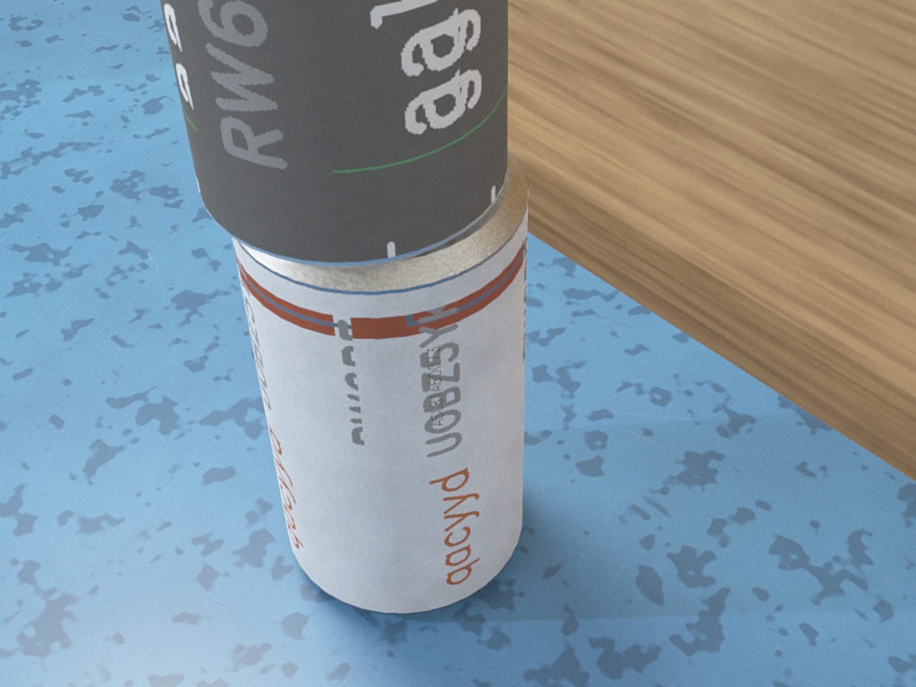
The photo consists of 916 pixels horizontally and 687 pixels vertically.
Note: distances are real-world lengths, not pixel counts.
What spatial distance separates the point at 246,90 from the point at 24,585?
186 millimetres

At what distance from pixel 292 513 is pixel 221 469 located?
0.058 meters

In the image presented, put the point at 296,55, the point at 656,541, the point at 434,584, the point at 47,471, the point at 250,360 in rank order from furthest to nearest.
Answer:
the point at 250,360
the point at 47,471
the point at 656,541
the point at 434,584
the point at 296,55

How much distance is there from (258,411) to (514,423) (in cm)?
11.2

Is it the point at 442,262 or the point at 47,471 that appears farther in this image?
the point at 47,471

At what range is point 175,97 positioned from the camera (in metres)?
0.523

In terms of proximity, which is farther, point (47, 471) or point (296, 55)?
point (47, 471)

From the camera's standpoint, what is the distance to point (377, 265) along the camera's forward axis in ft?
0.828

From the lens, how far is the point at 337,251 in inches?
9.63

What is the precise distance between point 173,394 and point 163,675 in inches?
4.01

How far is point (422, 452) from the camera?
11.38 inches

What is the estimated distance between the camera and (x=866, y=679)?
1.050 ft

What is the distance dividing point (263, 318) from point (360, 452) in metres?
0.039

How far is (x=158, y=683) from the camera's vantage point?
32.4 centimetres

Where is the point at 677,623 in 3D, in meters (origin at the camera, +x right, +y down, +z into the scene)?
(0.058, 0.074, 0.333)

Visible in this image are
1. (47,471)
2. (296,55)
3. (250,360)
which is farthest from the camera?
(250,360)

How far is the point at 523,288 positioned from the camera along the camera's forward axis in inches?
11.28

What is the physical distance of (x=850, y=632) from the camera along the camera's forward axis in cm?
33.0

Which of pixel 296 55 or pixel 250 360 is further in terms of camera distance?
pixel 250 360

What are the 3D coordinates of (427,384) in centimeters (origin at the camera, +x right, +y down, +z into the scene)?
(-0.7, 0.9, 27.4)

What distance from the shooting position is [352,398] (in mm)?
276

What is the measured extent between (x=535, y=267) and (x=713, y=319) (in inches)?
3.51

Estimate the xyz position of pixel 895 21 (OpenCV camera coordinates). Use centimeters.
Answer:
(12.6, -9.3, 36.2)
